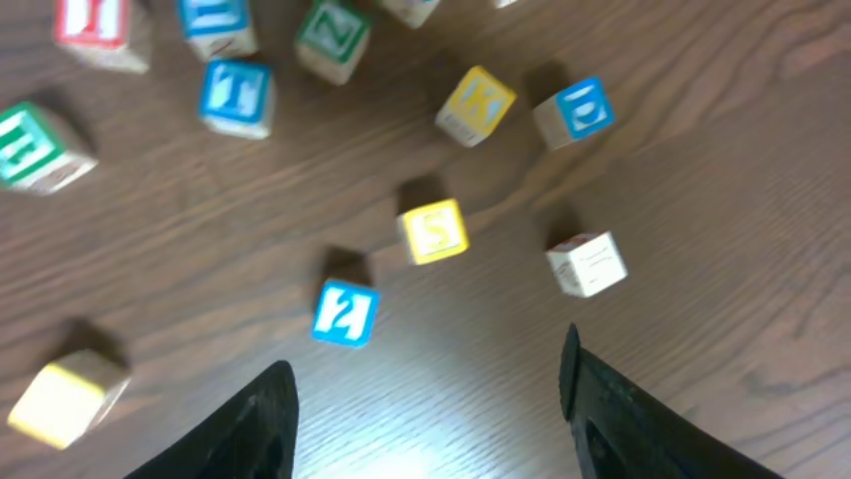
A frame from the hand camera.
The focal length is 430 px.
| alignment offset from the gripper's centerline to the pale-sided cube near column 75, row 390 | left by 167 mm, down by 81 mm |
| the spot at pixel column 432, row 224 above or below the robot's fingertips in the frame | above |
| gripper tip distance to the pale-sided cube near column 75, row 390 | 203 mm |
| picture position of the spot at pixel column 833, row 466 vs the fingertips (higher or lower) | lower |
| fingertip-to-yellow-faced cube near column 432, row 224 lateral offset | right by 5 mm |
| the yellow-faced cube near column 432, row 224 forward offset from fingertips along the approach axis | 149 mm |
